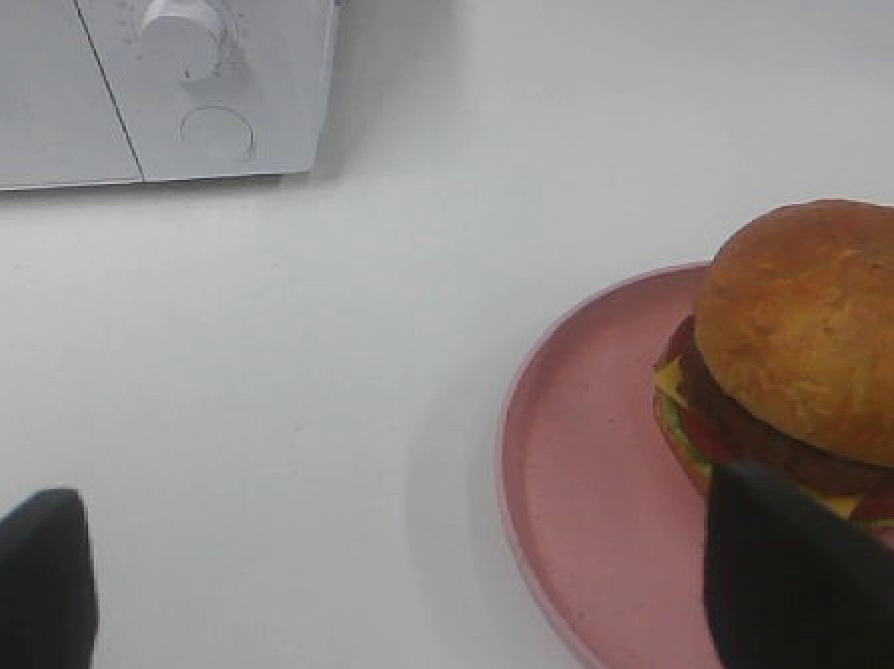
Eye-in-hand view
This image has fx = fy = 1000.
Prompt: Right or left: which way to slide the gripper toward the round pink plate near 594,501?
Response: right

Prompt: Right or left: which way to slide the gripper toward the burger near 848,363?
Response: right

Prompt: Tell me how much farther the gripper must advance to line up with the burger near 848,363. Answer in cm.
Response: 19.4 cm

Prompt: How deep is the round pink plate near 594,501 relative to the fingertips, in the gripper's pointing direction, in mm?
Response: 232 mm

